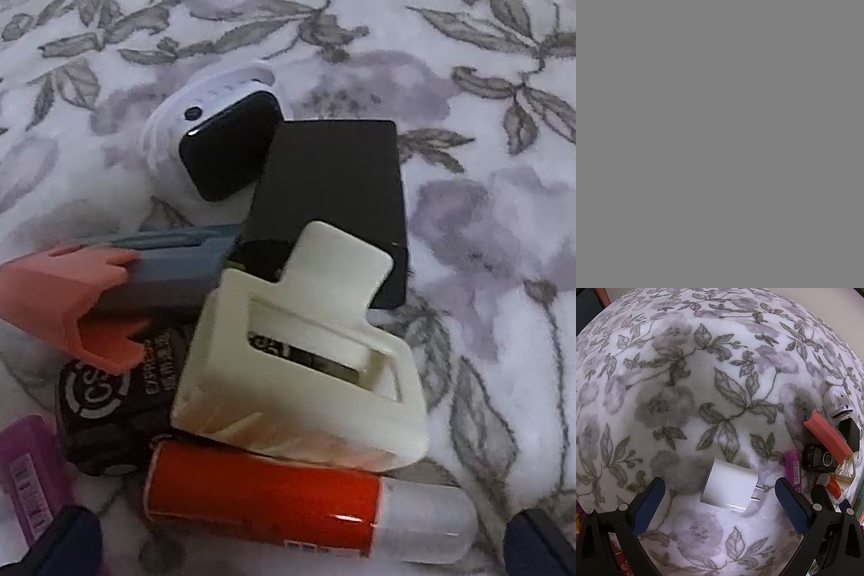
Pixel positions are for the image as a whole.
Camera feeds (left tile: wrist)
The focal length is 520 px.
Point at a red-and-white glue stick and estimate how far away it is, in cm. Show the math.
Position in the image: (307, 510)
Edges: (304, 550), (318, 467)
Size in pixels = √((318 − 304)² + (550 − 467)²) = 84 px
Actual size ≈ 1.9 cm
Distance from the camera = focal length × actual size ÷ size in pixels = 520 × 1.9 ÷ 84 = 11.8 cm
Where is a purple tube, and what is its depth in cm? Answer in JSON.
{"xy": [37, 485], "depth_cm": 13.0}
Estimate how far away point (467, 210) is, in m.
0.15
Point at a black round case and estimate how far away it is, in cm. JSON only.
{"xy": [108, 409], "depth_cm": 11.9}
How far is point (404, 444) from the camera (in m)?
0.11
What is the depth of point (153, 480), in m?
0.11
